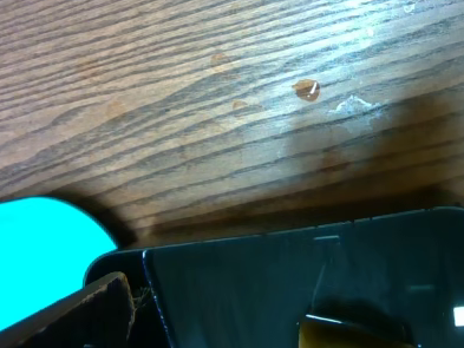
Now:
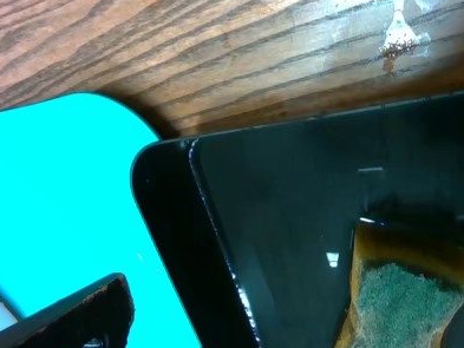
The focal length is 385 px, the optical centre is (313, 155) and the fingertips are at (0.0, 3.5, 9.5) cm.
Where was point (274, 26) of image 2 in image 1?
[226, 142]
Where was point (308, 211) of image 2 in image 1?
[257, 308]
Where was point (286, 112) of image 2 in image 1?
[235, 218]
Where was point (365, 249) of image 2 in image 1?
[308, 347]
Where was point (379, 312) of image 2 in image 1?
out of view
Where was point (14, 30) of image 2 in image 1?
out of view
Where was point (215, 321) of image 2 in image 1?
out of view
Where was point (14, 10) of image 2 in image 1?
out of view
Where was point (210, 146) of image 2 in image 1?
[164, 254]
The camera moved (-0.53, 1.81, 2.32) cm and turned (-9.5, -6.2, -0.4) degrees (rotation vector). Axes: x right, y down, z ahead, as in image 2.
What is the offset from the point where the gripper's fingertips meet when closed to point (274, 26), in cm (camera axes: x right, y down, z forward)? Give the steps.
Same point in image 1: (226, 142)
Lens distortion: small
Corrected for the turn = (226, 142) rotated by (9.5, 6.2, 0.4) degrees = (268, 77)
Shift in y = 77 - 26 = 51 px
Pixels from centre = 77 - 155 = -78 px
Depth = (focal length · move down - pixels from centre · move ahead) / shift = (385 · 1.81 - (-78) · 2.32) / 51 = (696.85 - (-180.96)) / 51 = 877.81 / 51 = 17.2 cm
Right of the camera = (x - centre x) · depth / focal length = (274 - 313) · 17.2 / 385 = -1.7 cm
Down from the camera = (y - centre y) · depth / focal length = (26 - 155) · 17.2 / 385 = -5.8 cm
From the fingertips = (right, down, depth) - fingertips = (-1.7, -5.8, 17.2) - (0.0, 3.5, 9.5) = (-1.7, -9.3, 7.7) cm
Between the fingers? no
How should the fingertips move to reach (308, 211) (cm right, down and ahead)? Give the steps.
Same point in image 1: (257, 308)
Lens distortion: small
Corrected for the turn = (257, 308) rotated by (9.5, 6.2, 0.4) degrees = (300, 237)
Shift in y = 237 - 211 = 26 px
Pixels from centre = 237 - 155 = 82 px
Depth = (focal length · move down - pixels from centre · move ahead) / shift = (385 · 1.81 - 82 · 2.32) / 26 = (696.85 - 190.24) / 26 = 506.61 / 26 = 19.5 cm
Right of the camera = (x - centre x) · depth / focal length = (308 - 313) · 19.5 / 385 = -0.3 cm
Down from the camera = (y - centre y) · depth / focal length = (211 - 155) · 19.5 / 385 = 2.8 cm
From the fingertips = (right, down, depth) - fingertips = (-0.3, 2.8, 19.5) - (0.0, 3.5, 9.5) = (-0.3, -0.7, 10.0) cm
Between the fingers? no
